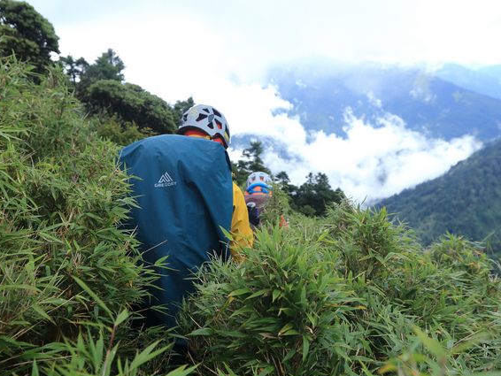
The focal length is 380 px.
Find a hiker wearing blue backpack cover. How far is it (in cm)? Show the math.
Position in the image: (184, 207)
Edge pixels: (175, 350), (193, 106)
Size in the image = √((193 − 175)² + (350 − 106)²) = 245 px
Physical size ≈ 111.0 cm
Depth = focal length × physical size ÷ size in the image = 380 × 111.0 ÷ 245 = 172.2 cm
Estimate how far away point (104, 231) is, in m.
1.394
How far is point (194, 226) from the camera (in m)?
1.709
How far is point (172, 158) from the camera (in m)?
1.706
